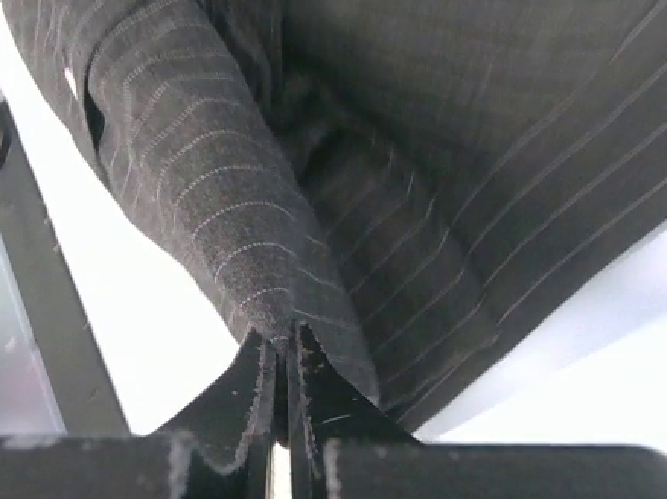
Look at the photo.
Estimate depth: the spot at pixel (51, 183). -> Approx. 19.2 inches
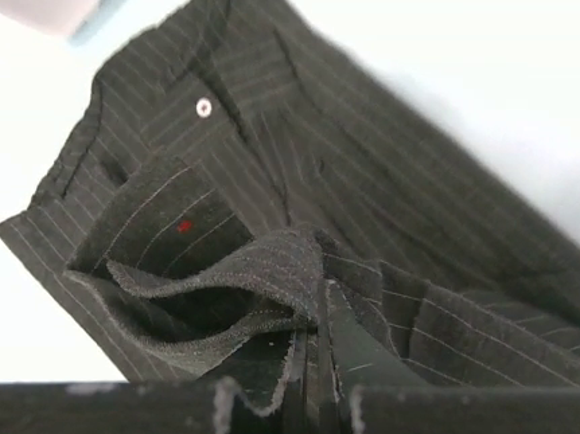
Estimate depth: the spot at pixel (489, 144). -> Approx. 12.9 inches
